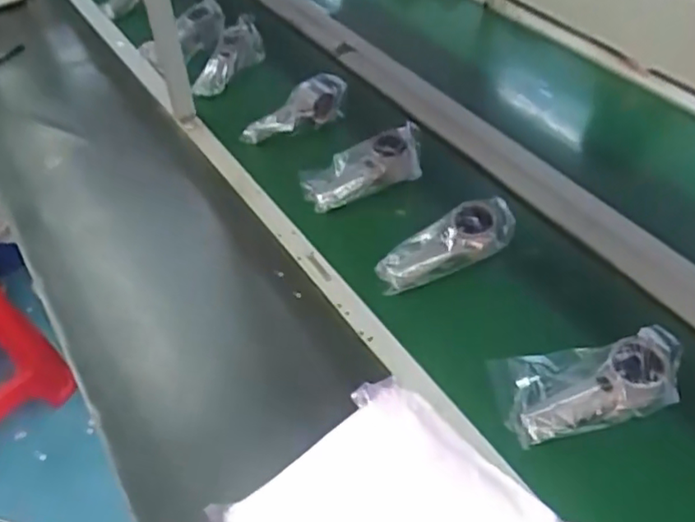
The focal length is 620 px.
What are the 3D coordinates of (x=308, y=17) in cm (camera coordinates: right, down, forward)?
(-8.0, -50.4, 129.4)

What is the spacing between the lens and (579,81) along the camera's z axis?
115.9 centimetres

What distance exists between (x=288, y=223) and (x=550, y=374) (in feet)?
1.287

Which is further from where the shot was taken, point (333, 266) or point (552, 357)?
point (333, 266)

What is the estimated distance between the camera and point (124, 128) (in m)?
1.116

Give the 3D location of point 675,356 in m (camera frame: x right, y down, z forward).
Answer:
(0.327, 0.096, 0.623)

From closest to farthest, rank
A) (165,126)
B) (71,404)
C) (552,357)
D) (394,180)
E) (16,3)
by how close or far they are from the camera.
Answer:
(552,357)
(394,180)
(165,126)
(16,3)
(71,404)

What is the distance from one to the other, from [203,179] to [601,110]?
0.771 metres

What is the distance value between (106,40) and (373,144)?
61.5 cm

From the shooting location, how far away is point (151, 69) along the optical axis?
1.134 metres

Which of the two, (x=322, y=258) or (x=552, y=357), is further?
(x=322, y=258)

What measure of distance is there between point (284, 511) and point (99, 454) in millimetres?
939

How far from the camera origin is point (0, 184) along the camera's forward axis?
923 millimetres

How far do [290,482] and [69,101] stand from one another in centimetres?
94.6

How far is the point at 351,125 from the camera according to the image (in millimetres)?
938

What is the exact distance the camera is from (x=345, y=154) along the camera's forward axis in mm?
919

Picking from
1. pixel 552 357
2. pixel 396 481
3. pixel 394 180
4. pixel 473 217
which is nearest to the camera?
pixel 396 481

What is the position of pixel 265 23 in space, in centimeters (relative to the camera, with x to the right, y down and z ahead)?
(-16.7, -48.1, 126.5)

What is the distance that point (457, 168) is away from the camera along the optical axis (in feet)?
2.953

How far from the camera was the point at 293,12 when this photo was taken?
4.019ft

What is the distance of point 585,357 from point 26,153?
0.928 meters

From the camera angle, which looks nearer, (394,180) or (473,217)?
(473,217)

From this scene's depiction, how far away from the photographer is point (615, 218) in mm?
857
